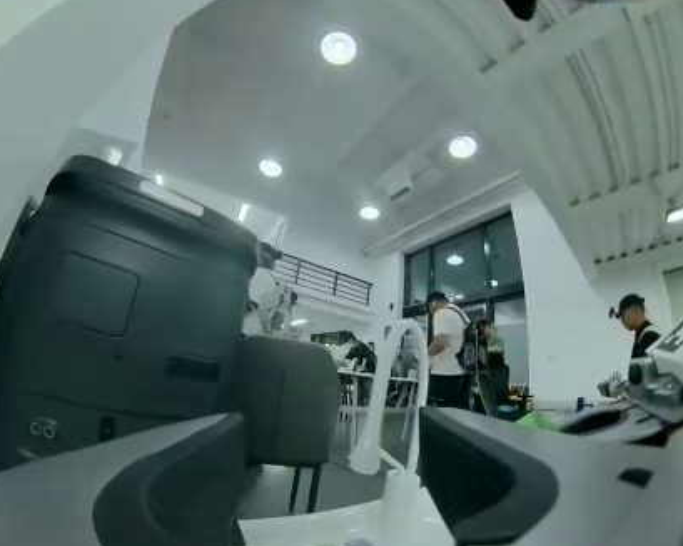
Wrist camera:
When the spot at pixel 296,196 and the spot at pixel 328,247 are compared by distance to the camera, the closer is the spot at pixel 296,196.
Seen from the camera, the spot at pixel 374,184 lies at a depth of 576 cm.
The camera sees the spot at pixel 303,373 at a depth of 72 cm.
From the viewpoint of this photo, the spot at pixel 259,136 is 478 cm away.
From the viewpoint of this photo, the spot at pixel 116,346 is 33 cm away.
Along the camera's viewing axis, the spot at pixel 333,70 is 362 cm out.
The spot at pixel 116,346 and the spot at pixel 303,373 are 51 cm apart.
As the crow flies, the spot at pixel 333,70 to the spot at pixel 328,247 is 460 cm.
